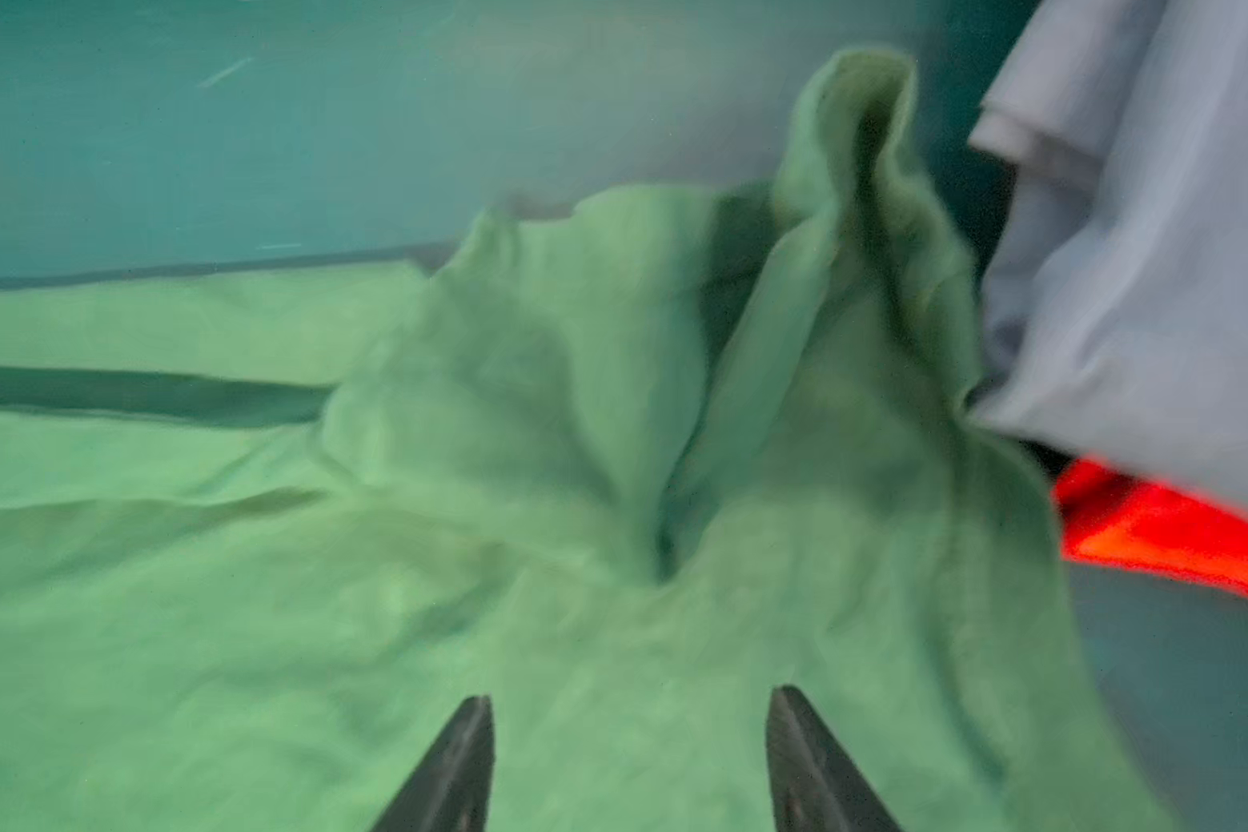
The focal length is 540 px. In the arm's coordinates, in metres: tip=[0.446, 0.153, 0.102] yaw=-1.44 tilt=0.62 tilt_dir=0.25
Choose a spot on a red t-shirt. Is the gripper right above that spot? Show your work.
Red t-shirt: pixel (1205, 547)
Going straight down, the gripper lands at: (629, 625)
Offset right in the picture ~ 0.150 m
Offset up in the picture ~ 0.026 m
Picture right, in the arm's axes = (cos(yaw), sin(yaw)) = (cos(-1.44), sin(-1.44)) = (0.130, -0.991)
Picture up, in the arm's axes = (-sin(yaw), cos(yaw)) = (0.991, 0.130)
Move = offset right * picture right + offset up * picture up = 0.150 * (0.130, -0.991) + 0.026 * (0.991, 0.130) = (0.045, -0.145) m
Goal = tip + move = (0.446, 0.153) + (0.045, -0.145) = (0.491, 0.008) m
Length of the move = sqrt(0.045**2 + (-0.145)**2) = 0.152 m
Lined up (within 0.02 m)? 0.152 >= 0.02, so no
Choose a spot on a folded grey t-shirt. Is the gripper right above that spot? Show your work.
Folded grey t-shirt: pixel (1186, 264)
Going straight down, the gripper lands at: (629, 625)
Offset right in the picture ~ 0.116 m
Offset up in the picture ~ 0.081 m
Picture right, in the arm's axes = (cos(yaw), sin(yaw)) = (cos(-1.44), sin(-1.44)) = (0.130, -0.991)
Picture up, in the arm's axes = (-sin(yaw), cos(yaw)) = (0.991, 0.130)
Move = offset right * picture right + offset up * picture up = 0.116 * (0.130, -0.991) + 0.081 * (0.991, 0.130) = (0.095, -0.104) m
Goal = tip + move = (0.446, 0.153) + (0.095, -0.104) = (0.541, 0.049) m
Length of the move = sqrt(0.095**2 + (-0.104)**2) = 0.141 m
Lined up (within 0.02 m)? 0.141 >= 0.02, so no
